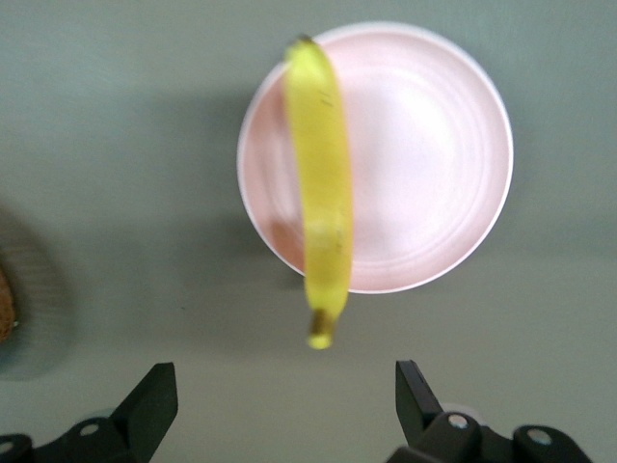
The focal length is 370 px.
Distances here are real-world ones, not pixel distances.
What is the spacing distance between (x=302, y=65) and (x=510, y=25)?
0.143 m

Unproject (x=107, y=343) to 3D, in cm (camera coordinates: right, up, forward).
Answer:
(-22.2, -12.1, 40.5)

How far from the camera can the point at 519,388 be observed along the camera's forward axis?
357 millimetres

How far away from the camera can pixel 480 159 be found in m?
0.271

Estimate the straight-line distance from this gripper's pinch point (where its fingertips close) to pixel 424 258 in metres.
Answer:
0.179

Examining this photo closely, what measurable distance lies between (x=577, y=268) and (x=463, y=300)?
94 mm

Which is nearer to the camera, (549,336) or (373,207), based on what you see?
(373,207)

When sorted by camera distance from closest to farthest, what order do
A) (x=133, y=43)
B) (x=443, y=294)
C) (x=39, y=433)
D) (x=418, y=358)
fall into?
(x=133, y=43)
(x=443, y=294)
(x=418, y=358)
(x=39, y=433)

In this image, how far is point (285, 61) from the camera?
27.6 centimetres

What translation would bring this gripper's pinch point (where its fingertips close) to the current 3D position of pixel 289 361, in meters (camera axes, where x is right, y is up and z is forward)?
(-0.011, -0.071, 0.217)

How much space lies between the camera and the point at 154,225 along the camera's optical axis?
0.343 m

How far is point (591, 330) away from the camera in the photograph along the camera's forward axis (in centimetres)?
32.5

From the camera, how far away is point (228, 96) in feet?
0.956

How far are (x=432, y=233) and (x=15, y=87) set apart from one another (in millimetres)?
367

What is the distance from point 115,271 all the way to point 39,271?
3.43 inches

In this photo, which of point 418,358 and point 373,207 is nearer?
point 373,207

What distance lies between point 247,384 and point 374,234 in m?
0.221

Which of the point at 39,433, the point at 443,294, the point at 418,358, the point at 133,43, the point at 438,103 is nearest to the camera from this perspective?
the point at 438,103

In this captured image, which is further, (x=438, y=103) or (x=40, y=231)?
(x=40, y=231)

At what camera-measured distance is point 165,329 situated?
0.387 metres

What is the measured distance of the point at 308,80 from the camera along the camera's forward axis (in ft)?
0.826

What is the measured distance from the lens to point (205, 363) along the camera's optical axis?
1.301 ft

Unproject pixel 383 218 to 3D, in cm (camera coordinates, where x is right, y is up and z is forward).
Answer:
(5.9, 1.2, 30.2)

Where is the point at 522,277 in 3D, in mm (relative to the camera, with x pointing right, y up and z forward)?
(180, -38, 315)

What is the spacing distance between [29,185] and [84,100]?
4.17 inches

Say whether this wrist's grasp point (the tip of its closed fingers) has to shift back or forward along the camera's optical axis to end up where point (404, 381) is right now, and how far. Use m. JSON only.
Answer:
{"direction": "back", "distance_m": 0.031}

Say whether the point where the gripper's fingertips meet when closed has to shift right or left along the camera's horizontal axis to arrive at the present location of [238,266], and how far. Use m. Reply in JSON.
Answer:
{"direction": "left", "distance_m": 0.056}
